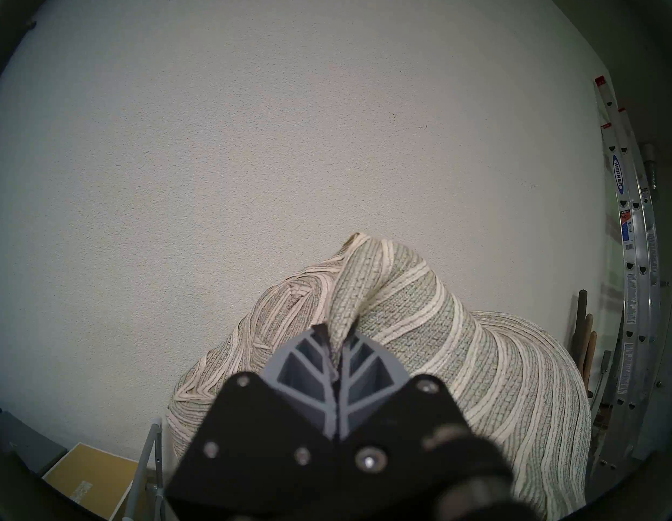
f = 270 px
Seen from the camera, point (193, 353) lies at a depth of 18.5in.
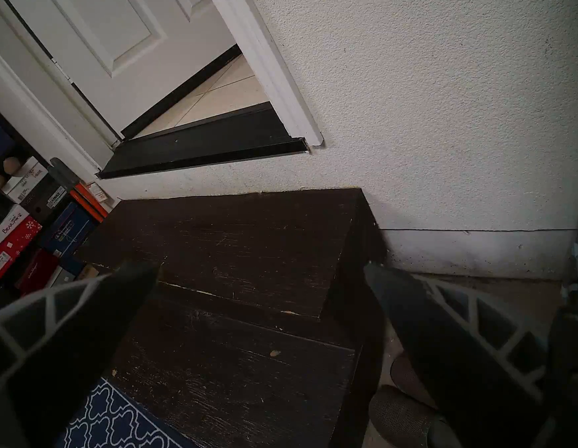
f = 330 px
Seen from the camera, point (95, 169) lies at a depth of 41.2in.
